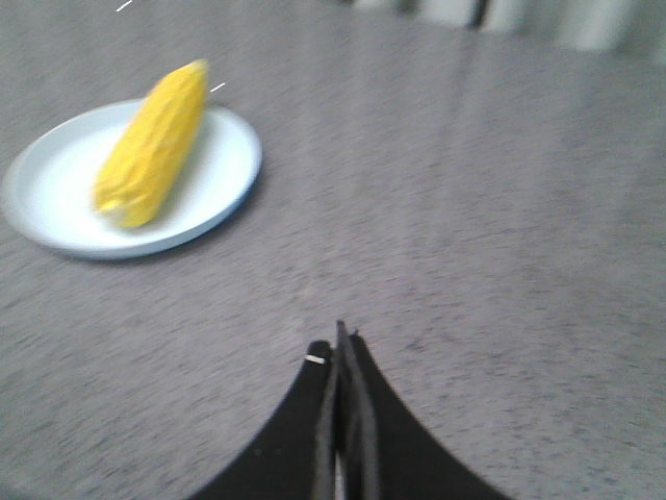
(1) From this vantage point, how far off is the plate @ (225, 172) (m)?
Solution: Approximately 0.419 m.
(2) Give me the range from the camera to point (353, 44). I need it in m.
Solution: Approximately 0.601 m.
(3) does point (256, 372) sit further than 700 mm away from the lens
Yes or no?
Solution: No.
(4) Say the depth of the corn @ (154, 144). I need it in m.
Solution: Approximately 0.371 m.
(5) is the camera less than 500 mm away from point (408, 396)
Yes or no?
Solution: Yes.
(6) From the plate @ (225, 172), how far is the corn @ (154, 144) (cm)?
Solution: Approximately 6.5 cm.
